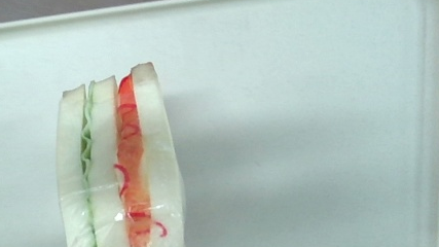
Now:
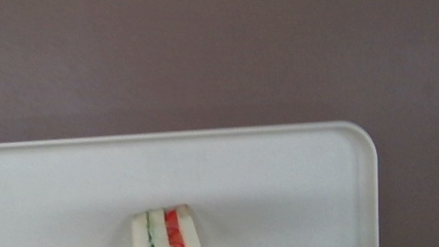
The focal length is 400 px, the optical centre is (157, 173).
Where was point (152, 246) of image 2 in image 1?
moved
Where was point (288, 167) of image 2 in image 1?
[344, 30]
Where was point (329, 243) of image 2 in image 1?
[389, 116]
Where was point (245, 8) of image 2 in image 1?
out of view
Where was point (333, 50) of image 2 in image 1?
out of view
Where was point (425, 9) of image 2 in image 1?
out of view
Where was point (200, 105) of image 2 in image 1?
out of view
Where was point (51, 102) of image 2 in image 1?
out of view
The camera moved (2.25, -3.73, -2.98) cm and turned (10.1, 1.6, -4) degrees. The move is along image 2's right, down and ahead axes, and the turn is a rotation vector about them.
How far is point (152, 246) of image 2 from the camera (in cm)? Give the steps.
Same point in image 1: it moved, so can't triangulate
Depth ≈ 29.9 cm
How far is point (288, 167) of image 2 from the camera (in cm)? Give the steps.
Same point in image 1: (344, 30)
Lens distortion: small
With the camera's turn undone = (344, 30) rotated by (-10.1, -1.6, 4) degrees = (330, 119)
Shift in y = 119 - 167 = -48 px
Pixels from centre = 119 - 173 = -54 px
Depth = (focal length × move down - pixels from centre × move ahead) / shift = (400 × (-3.73) - (-54) × (-2.98)) / (-48) = (-1492 - 160.92) / (-48) = -1652.92 / (-48) = 34.4 cm
